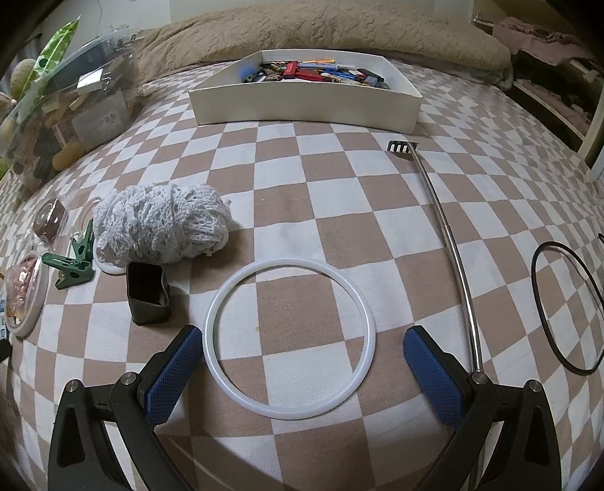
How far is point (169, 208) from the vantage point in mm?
100

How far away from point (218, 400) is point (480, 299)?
0.151 m

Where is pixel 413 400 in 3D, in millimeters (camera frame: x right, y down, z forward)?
(50, 69, 81)

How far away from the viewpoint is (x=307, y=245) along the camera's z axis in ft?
0.444

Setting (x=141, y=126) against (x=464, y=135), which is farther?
(x=141, y=126)

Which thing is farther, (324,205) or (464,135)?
(464,135)

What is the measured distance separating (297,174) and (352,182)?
43mm

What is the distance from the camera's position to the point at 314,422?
0.258 feet

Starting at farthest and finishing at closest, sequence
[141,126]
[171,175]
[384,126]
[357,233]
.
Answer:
[141,126], [384,126], [171,175], [357,233]

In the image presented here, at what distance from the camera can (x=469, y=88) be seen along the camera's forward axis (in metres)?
0.457

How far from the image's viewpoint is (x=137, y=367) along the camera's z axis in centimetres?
8.9

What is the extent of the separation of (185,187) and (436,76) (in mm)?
735

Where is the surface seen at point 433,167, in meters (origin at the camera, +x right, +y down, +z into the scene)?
(0.122, -0.074, 0.187)

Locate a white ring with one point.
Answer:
(288, 336)

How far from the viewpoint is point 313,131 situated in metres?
0.222

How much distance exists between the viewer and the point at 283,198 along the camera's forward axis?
0.160 m

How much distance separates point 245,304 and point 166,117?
0.335 metres

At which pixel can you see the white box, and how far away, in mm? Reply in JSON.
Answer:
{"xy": [306, 105], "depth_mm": 222}

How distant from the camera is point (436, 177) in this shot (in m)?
0.178
